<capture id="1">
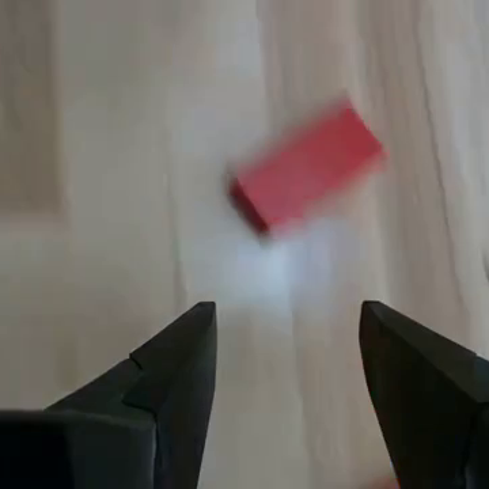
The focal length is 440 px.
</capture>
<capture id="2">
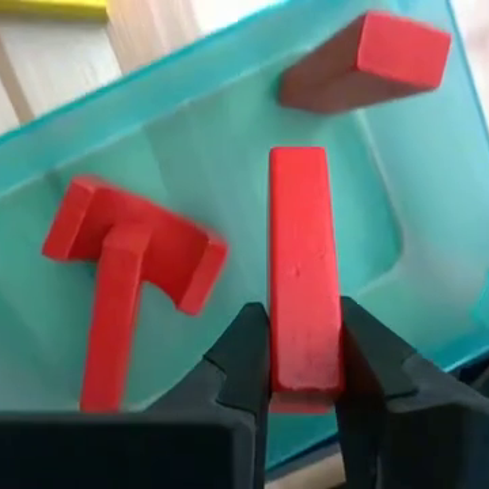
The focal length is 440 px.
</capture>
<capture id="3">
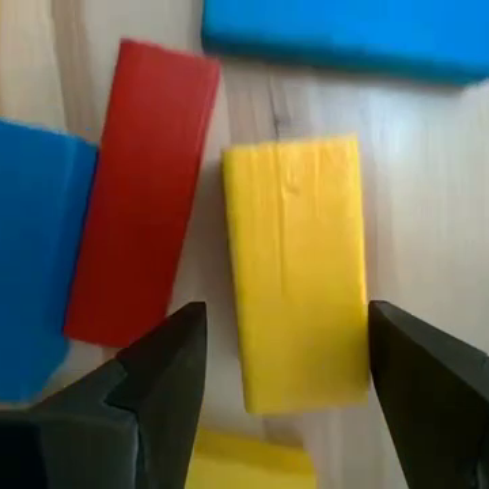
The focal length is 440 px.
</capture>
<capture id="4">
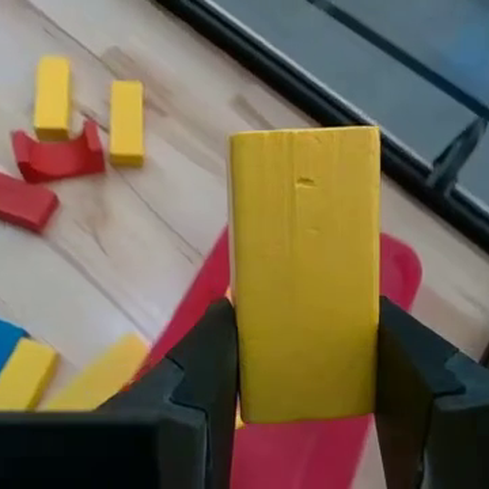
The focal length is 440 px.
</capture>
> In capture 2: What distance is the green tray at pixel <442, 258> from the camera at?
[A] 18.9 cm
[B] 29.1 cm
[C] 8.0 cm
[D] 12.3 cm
A
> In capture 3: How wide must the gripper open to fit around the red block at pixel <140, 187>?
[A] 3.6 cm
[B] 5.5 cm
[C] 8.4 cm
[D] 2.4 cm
D
